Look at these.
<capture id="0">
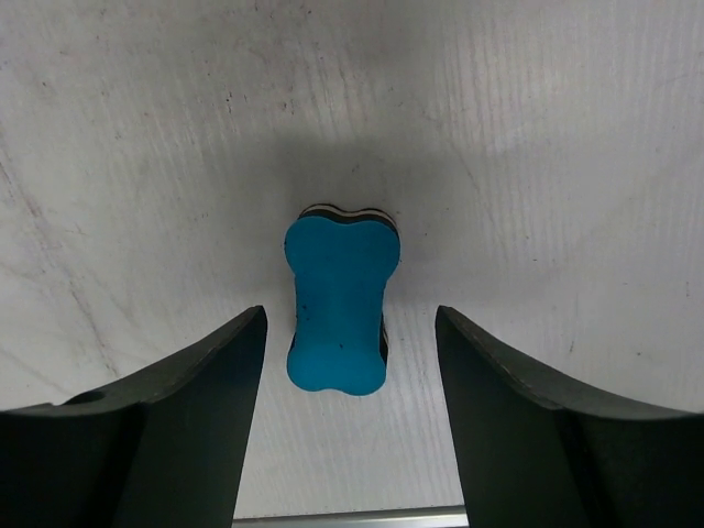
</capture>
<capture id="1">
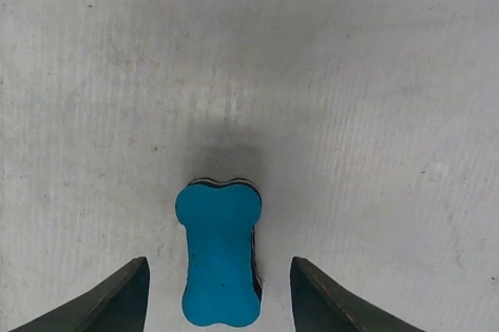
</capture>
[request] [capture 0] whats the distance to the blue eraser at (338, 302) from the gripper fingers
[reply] 0.8 centimeters
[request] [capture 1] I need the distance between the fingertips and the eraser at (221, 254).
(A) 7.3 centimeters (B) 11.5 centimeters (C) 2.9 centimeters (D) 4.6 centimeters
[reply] (D)
